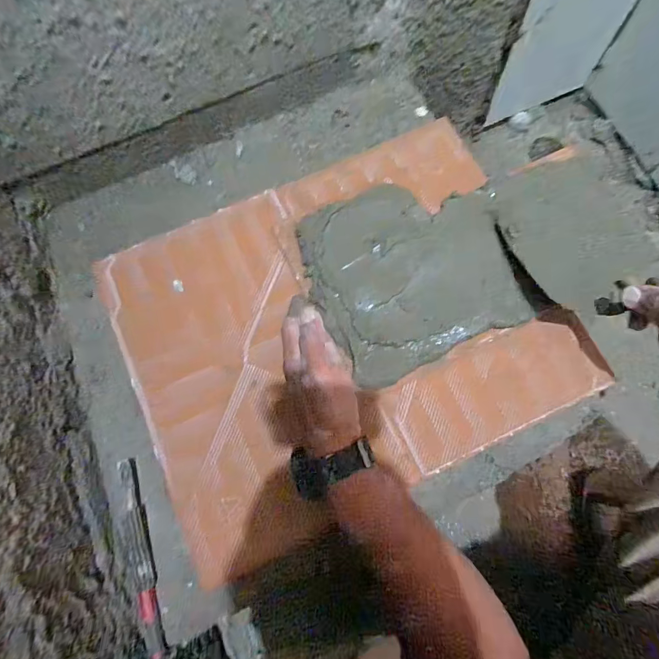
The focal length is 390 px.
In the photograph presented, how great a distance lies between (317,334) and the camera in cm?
33.1

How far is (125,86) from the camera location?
18.75 inches

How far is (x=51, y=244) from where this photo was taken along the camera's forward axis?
1.801 feet

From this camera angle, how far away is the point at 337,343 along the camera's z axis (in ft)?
1.397

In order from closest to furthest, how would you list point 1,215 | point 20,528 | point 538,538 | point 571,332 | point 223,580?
1. point 20,528
2. point 223,580
3. point 571,332
4. point 1,215
5. point 538,538

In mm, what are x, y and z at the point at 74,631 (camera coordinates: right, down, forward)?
(-223, 267, 338)

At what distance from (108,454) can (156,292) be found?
210 millimetres

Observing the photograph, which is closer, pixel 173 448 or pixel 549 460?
pixel 173 448

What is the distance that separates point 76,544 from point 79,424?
0.137 m

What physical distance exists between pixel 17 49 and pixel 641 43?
35.77 inches

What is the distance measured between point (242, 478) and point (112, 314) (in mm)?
248

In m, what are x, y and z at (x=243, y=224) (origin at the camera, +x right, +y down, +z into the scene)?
(-0.104, -0.128, 0.489)

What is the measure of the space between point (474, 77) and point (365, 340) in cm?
55.8

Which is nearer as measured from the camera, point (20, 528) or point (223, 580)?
point (20, 528)

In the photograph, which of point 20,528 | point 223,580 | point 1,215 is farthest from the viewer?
point 1,215

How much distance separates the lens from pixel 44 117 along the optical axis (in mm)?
469

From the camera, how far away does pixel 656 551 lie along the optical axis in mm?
309

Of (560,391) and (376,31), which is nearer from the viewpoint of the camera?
(560,391)

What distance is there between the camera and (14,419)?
1.245ft

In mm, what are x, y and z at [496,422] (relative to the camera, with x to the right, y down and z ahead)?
(186, 104, 414)

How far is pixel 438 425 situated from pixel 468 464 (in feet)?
0.277

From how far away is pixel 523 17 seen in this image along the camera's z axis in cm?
60.9

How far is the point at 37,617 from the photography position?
0.312 metres
